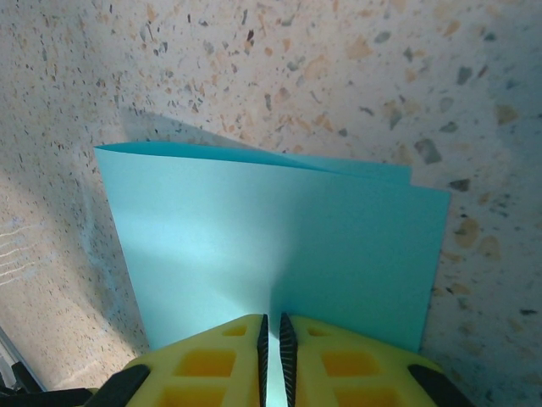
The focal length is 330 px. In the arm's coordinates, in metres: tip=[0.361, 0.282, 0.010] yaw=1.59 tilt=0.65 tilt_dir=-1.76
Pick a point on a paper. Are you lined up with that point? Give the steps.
Paper: at (279, 246)
Going straight down, the gripper lands at: (278, 329)
Error right in the image ≈ 0.002 m
Error up in the image ≈ 0.027 m
Image right, in the arm's axes = (cos(yaw), sin(yaw)) = (cos(1.59), sin(1.59)) = (-0.019, 1.000)
Image up, in the arm's axes = (-sin(yaw), cos(yaw)) = (-1.000, -0.019)
Move = error right · image right + error up · image up = 0.002 · (-0.019, 1.000) + 0.027 · (-1.000, -0.019) = (-0.027, 0.001) m
New position = tip + move = (0.361, 0.282) + (-0.027, 0.001) = (0.334, 0.283) m
Distance to move = √((-0.027)² + 0.001²) = 0.027 m
Lined up (within 0.02 m)? 0.027 ≥ 0.02, so no
